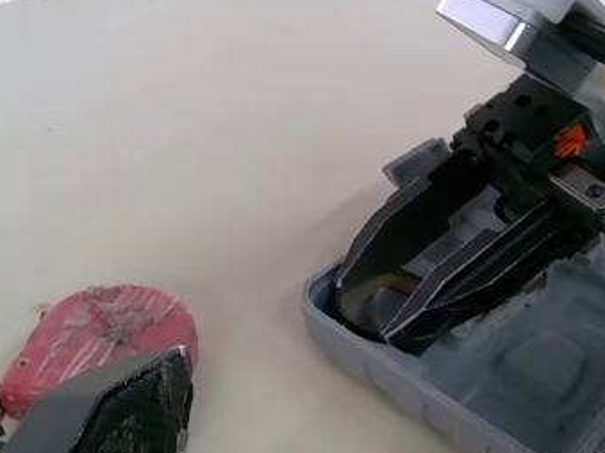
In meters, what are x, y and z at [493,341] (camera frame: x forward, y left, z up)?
(0.245, -0.069, -0.041)

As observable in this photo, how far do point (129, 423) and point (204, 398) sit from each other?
0.155m

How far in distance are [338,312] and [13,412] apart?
0.369ft

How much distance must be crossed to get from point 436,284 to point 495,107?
65 millimetres

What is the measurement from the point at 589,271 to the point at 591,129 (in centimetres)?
7.4

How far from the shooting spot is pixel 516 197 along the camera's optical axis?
0.246 meters

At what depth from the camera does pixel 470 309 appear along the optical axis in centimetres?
24.2

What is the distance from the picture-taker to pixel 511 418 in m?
0.221

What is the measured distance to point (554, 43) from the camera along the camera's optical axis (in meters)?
0.198

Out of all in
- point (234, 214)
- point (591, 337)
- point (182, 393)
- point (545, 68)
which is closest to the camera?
point (182, 393)

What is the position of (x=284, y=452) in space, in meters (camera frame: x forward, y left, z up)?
(0.215, 0.005, -0.070)

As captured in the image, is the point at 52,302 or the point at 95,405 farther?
the point at 52,302

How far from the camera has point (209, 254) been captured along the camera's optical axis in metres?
0.291

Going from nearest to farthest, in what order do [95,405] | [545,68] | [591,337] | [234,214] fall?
[95,405]
[545,68]
[591,337]
[234,214]

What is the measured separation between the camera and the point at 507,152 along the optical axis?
23.7cm

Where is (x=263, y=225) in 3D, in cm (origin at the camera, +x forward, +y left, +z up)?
(30.5, 1.6, 0.0)

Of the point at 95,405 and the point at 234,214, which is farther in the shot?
the point at 234,214

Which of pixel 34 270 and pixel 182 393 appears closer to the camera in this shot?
pixel 182 393

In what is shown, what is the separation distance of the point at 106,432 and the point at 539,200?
0.637 feet

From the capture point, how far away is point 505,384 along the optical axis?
0.753 ft

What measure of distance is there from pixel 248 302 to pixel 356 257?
4.4 cm

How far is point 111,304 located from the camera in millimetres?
253

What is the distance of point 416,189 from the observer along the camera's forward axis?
26.9cm
